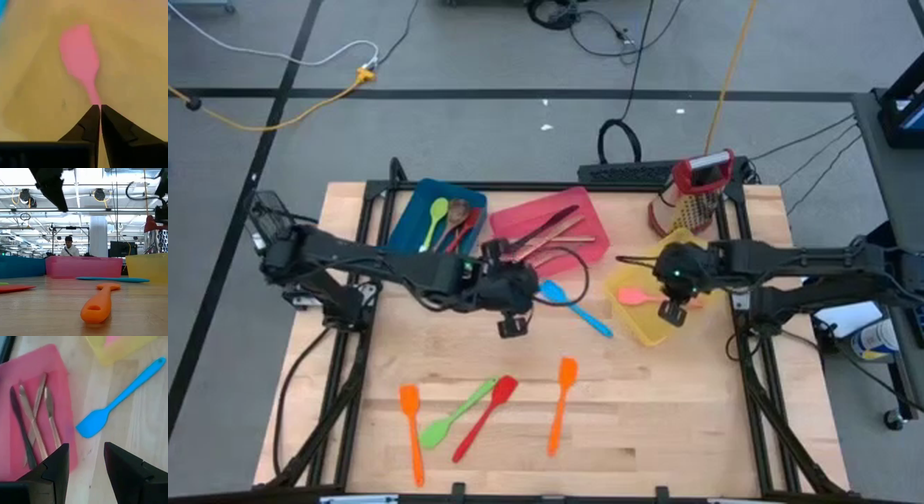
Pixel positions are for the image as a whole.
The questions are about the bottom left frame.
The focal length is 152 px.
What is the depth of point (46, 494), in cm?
4.9
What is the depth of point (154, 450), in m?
0.248
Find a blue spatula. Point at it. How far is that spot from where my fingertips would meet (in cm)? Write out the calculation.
Where the fingertips would meet: pixel (85, 447), depth ~ 11.0 cm
Blue spatula: pixel (119, 399), depth ~ 28.3 cm
Forward = object depth - fingertip depth = 28.3 - 11.0 = 17.3 cm
Right of the fingertips ~ 8.0 cm
Down from the fingertips ~ -6.1 cm
Straight-line distance = sqrt(forward**2 + right**2 + down**2) = sqrt(17.3**2 + 8.0**2 + (-6.1)**2) = 20.0 cm
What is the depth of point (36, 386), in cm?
37.0
